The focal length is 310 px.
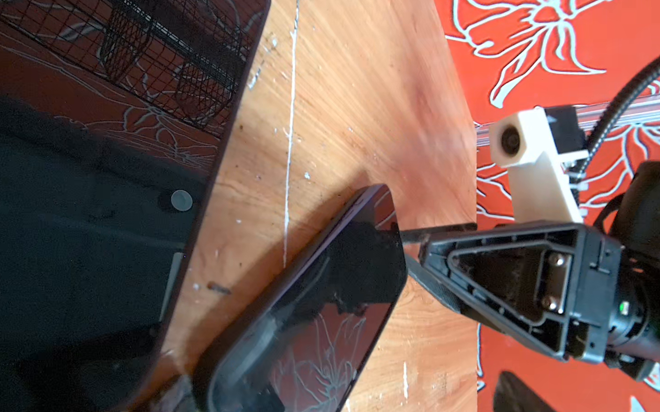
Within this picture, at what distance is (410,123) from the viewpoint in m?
0.30

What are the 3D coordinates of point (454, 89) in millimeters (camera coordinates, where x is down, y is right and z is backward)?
(-169, 193, -477)

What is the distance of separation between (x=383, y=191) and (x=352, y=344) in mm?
86

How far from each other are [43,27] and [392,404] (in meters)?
0.26

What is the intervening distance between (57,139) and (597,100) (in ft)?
2.61

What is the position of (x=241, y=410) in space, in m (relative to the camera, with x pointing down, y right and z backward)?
(0.065, -0.030, -0.103)

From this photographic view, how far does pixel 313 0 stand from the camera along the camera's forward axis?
170 millimetres

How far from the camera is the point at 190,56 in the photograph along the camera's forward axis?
9.7 centimetres

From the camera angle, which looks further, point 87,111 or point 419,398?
point 419,398

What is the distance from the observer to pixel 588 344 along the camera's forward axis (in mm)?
152

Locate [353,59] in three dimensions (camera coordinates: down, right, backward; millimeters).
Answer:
(-90, 16, -205)

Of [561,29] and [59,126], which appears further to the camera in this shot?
[561,29]

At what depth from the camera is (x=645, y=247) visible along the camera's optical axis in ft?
0.64

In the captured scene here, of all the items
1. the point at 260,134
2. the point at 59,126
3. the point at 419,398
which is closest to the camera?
the point at 59,126

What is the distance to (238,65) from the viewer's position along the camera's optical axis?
0.11m

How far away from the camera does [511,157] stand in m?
0.21

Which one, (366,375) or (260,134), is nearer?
(260,134)

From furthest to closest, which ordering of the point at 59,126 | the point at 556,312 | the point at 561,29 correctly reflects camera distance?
the point at 561,29 > the point at 556,312 > the point at 59,126

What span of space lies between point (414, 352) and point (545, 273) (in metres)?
0.15

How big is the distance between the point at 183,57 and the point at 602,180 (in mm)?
753

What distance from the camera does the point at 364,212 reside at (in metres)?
0.17

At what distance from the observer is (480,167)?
0.72 metres

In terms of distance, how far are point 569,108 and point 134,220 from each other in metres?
0.25
